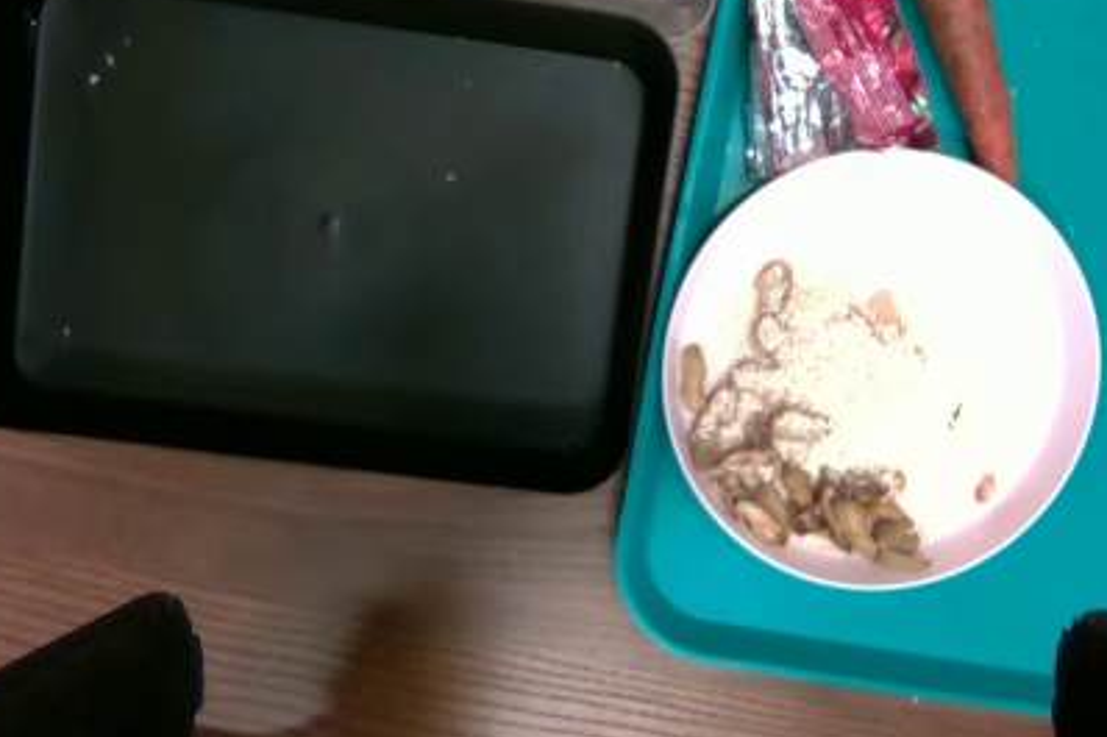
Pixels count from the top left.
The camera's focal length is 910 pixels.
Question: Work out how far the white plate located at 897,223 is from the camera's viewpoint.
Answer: 383 millimetres.

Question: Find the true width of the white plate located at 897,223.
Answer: 186 millimetres.

